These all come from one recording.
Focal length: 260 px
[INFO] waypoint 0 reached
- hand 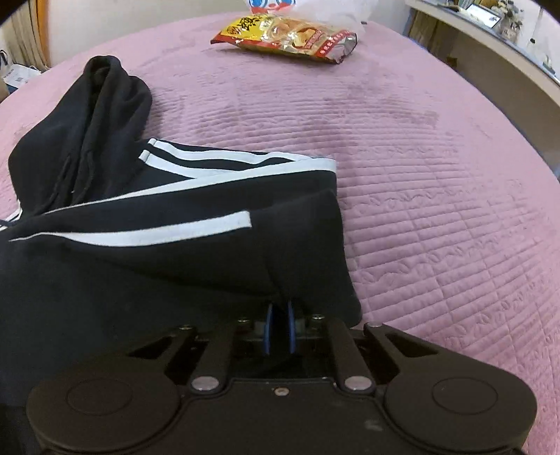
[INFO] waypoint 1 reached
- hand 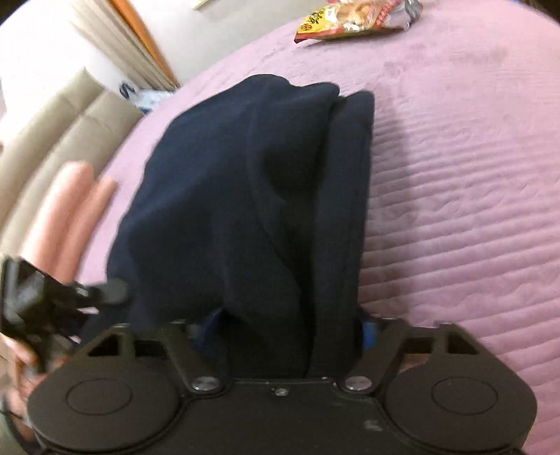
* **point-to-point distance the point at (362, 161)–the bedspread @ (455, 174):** 9.4 cm
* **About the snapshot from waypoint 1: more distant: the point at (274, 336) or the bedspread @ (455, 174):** the bedspread @ (455, 174)
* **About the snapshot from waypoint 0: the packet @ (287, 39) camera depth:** 42.4 cm
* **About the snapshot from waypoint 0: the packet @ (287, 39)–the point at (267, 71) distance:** 12.2 cm
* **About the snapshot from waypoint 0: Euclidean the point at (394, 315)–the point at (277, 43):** 53.9 cm
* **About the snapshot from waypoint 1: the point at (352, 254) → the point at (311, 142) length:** 7.1 cm
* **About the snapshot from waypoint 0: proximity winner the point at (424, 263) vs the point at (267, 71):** the point at (424, 263)
